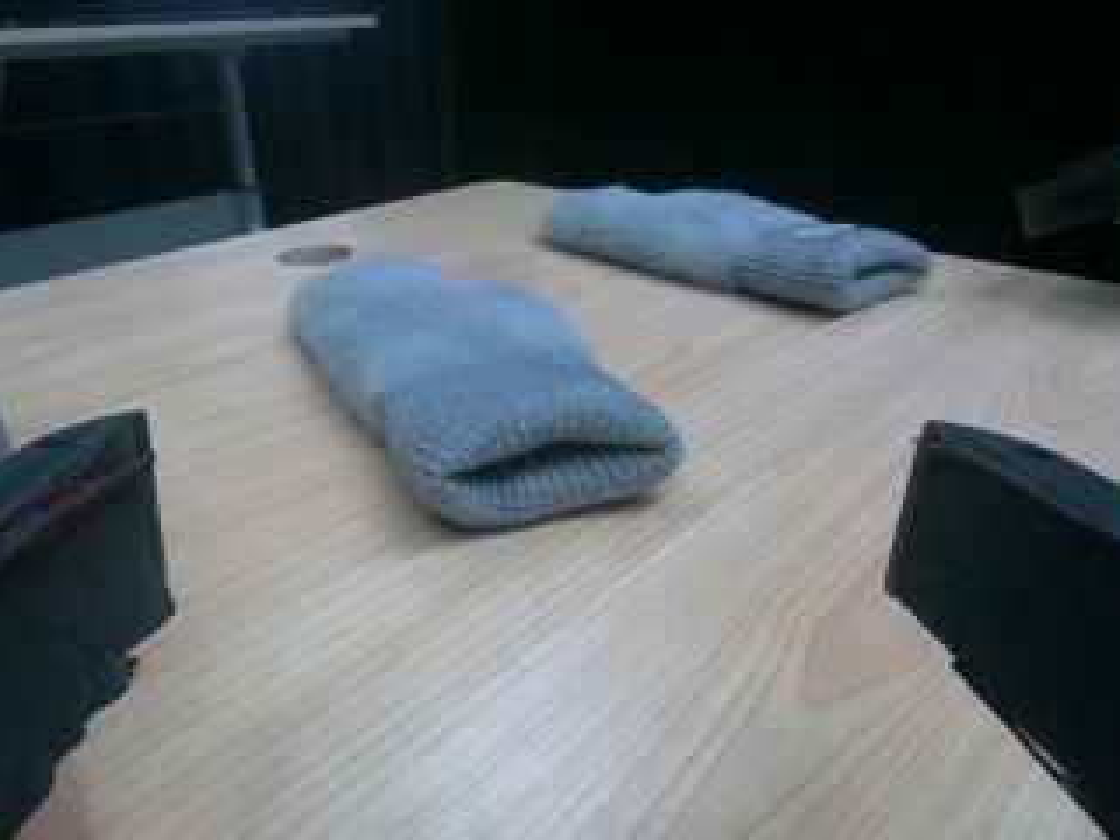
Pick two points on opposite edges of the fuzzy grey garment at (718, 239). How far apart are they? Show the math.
Physical size ≈ 20.5 cm
Edge pixels: (552, 210), (921, 275)
Size in pixels = √((921 - 552)² + (275 - 210)²) = 375 px
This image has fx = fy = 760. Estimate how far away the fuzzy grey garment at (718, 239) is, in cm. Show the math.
Depth = focal length · physical size / size in pixels = 760 · 20.5 / 375 = 41.5 cm
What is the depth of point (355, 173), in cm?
157.2
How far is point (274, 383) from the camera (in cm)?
32.0
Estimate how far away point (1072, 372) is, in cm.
29.8
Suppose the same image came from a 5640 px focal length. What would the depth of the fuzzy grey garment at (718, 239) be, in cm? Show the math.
Depth = focal length · physical size / size in pixels = 5640 · 20.5 / 375 = 308.3 cm
